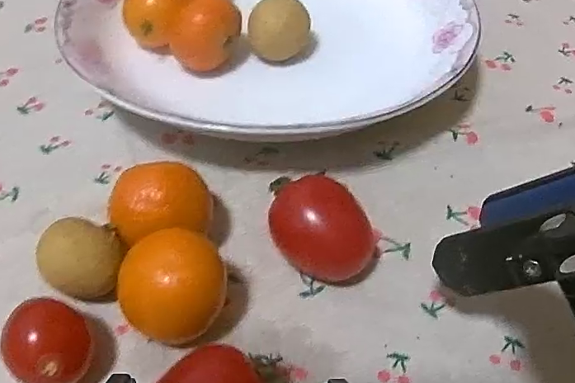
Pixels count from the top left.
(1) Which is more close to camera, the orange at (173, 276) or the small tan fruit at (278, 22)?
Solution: orange
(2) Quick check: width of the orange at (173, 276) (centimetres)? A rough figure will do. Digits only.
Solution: 3
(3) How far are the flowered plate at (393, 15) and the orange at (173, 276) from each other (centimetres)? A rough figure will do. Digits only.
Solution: 19
